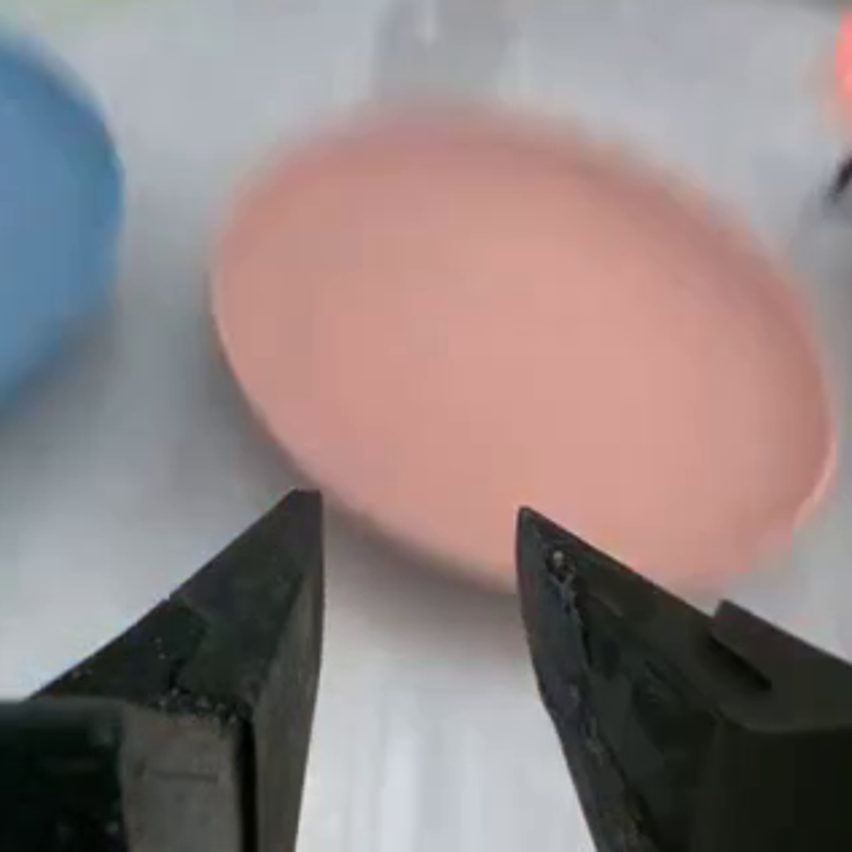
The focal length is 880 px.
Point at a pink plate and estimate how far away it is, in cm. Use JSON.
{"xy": [514, 337], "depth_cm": 28.7}
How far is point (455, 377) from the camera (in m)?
0.270
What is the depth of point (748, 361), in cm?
28.1
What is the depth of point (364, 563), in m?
0.226
